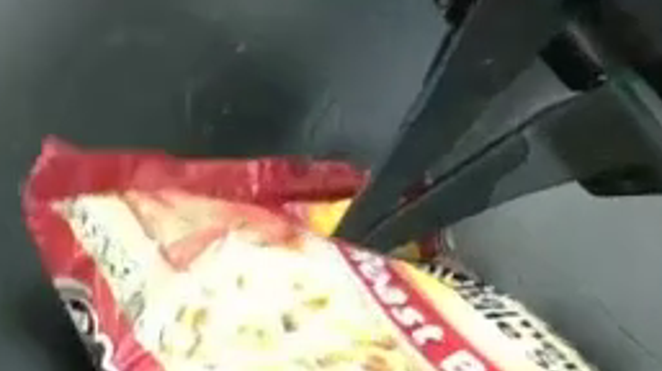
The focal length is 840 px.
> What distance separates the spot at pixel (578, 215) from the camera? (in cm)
27.1 centimeters
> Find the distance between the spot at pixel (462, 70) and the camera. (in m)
0.199 meters
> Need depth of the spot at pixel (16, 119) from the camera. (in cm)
19.4 centimeters
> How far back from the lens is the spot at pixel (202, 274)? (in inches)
6.0 inches
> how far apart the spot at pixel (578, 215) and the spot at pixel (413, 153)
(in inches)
3.7 inches
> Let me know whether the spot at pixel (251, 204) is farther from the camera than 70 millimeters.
yes
